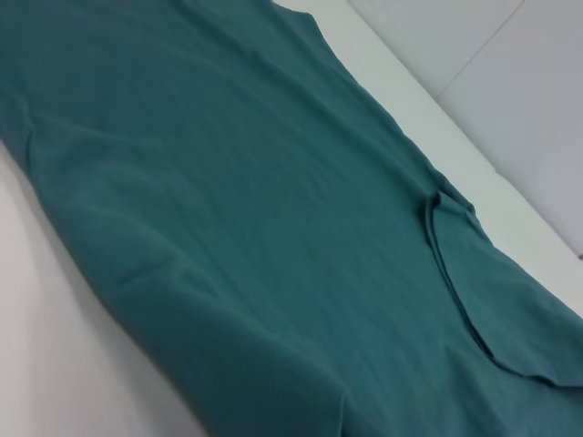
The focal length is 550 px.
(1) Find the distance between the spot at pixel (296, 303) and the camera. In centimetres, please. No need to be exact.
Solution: The depth is 32 cm.
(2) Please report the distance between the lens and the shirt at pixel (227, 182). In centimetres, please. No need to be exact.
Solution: It's roughly 37 cm from the lens.
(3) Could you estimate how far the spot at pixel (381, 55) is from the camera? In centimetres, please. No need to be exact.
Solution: I'd estimate 104 cm.
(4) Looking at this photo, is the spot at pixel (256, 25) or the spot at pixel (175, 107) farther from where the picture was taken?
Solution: Farther: the spot at pixel (256, 25)
